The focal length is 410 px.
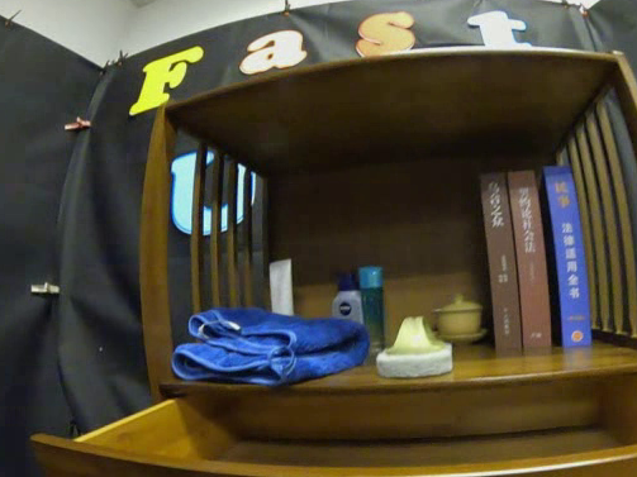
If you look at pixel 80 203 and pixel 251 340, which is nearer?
pixel 251 340

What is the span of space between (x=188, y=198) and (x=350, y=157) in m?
0.657

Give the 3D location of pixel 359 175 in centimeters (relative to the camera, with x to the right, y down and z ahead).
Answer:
(7.0, -13.6, 76.4)

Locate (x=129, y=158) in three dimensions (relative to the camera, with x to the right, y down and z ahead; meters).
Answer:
(-0.665, -0.349, 1.322)

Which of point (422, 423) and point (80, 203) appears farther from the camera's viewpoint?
point (80, 203)

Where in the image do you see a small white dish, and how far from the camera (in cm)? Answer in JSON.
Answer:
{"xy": [416, 352], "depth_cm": 36.2}

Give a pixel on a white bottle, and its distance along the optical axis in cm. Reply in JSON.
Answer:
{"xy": [348, 300], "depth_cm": 65.9}

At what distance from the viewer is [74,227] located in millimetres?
1264

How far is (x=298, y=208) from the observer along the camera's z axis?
31.02 inches

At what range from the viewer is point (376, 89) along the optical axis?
48.0cm

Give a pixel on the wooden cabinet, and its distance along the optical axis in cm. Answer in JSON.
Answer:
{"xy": [410, 113], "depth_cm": 54.3}

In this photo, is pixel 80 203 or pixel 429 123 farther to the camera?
pixel 80 203

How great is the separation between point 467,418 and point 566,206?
335 millimetres

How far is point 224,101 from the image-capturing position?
0.490m

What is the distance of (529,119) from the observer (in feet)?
1.747

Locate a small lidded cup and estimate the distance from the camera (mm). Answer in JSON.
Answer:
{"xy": [461, 316], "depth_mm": 555}

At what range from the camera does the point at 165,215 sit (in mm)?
472

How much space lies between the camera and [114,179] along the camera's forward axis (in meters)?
1.310

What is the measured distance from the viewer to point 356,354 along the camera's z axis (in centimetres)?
46.9

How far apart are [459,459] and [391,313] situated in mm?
360

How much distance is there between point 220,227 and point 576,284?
0.498 metres

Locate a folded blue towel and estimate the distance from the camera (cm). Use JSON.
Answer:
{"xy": [266, 347], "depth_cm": 41.1}
